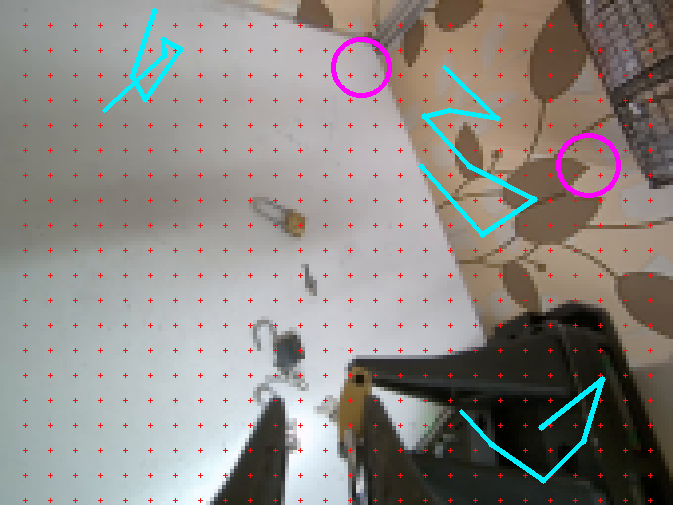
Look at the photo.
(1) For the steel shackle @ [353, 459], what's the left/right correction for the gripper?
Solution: 1.0 centimetres to the right
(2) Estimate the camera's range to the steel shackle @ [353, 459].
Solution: 9.8 centimetres
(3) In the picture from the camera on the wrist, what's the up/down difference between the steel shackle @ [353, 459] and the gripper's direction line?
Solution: 1.6 centimetres down
